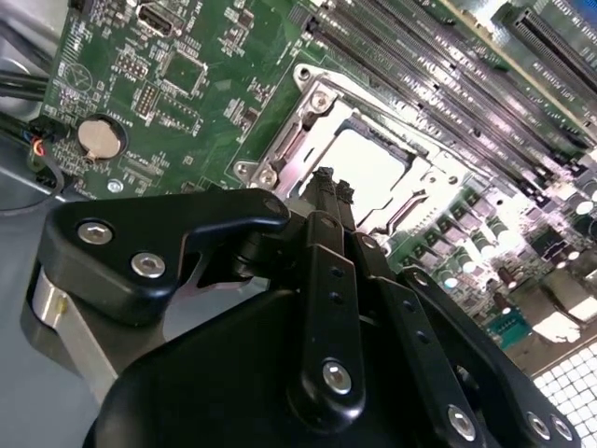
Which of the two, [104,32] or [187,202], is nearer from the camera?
[187,202]

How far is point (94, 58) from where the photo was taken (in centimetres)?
16.3

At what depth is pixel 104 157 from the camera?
0.18 meters

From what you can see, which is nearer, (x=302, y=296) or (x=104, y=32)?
(x=302, y=296)

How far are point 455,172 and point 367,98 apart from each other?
6.1 cm

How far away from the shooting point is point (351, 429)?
6.2 cm

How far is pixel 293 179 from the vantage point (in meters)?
0.18

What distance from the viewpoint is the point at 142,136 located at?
0.596 feet

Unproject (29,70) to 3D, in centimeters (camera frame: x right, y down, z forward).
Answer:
(-13.2, -7.5, 18.0)

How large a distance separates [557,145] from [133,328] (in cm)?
19.8

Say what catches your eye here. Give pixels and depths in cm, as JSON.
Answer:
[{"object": "round coin battery", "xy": [99, 137], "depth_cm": 17.6}, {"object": "cpu cover", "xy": [322, 116], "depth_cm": 16.9}]

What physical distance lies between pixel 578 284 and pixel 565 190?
2.62 inches

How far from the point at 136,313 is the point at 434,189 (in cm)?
16.0

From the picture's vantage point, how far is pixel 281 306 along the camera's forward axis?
0.272 feet

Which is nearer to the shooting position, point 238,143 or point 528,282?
point 238,143

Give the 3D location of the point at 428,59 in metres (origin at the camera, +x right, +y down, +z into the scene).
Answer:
(0.057, -0.070, 0.158)

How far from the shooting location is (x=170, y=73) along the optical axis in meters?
0.17

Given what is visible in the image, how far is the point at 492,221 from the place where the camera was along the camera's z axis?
0.675 ft
